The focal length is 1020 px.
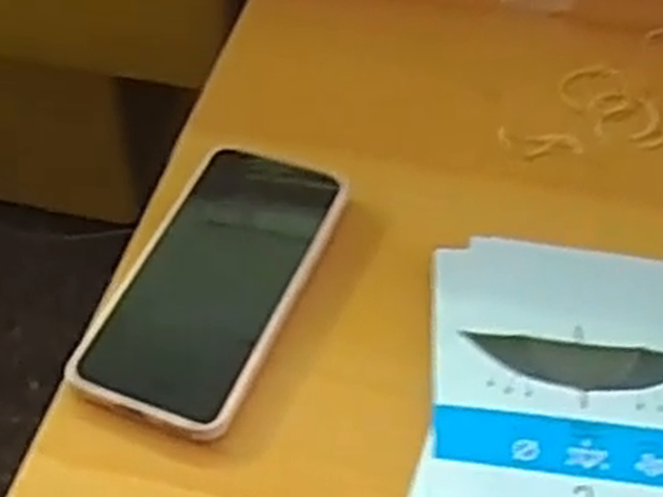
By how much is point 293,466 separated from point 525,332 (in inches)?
4.65

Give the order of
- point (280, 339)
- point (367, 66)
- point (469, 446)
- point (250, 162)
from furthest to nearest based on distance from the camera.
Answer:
point (367, 66)
point (250, 162)
point (280, 339)
point (469, 446)

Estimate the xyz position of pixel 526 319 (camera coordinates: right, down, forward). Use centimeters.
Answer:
(8.4, 3.1, 45.9)

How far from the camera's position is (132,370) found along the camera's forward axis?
43.5 centimetres

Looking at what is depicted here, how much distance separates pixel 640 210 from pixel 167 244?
9.16 inches

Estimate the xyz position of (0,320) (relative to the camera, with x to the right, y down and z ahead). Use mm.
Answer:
(-405, 88, 1214)

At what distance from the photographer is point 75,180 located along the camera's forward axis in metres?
1.330

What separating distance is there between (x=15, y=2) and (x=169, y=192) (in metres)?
0.582

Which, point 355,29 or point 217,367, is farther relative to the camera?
point 355,29

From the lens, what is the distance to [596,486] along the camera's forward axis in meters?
0.403

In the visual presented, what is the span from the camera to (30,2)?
101.4cm

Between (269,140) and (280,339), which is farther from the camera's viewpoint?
(269,140)

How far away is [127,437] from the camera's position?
42.2 centimetres

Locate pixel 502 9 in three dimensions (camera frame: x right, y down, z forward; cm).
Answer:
(10.0, -14.3, 63.6)

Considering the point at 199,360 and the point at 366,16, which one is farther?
the point at 366,16

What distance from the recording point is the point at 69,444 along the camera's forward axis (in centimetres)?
41.9

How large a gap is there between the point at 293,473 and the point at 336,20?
0.987 ft

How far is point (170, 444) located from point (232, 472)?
0.029 m

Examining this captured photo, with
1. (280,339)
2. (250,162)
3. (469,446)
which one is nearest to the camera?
(469,446)

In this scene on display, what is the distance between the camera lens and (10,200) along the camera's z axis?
134.2 centimetres

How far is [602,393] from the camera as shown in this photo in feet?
1.420

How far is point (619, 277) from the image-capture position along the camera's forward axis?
0.484 metres

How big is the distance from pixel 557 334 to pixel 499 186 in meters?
0.100
